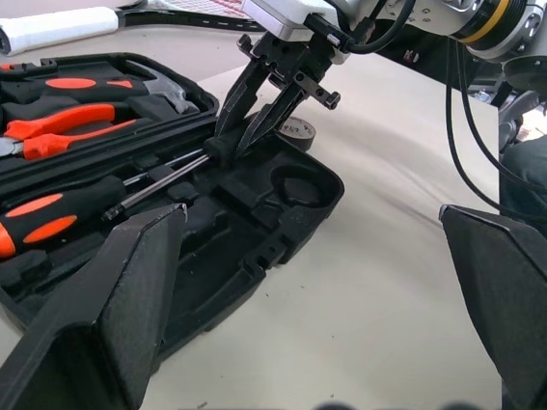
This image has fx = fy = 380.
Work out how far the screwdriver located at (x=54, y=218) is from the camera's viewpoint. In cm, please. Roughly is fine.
Roughly 21 centimeters from the viewpoint.

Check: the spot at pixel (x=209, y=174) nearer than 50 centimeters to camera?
Yes.

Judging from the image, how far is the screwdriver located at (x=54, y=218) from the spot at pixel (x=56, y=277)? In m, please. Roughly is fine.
About 0.04 meters.

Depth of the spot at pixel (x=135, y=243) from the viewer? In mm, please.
It's roughly 73 millimeters from the lens.

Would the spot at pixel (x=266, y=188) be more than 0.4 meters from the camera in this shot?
No.

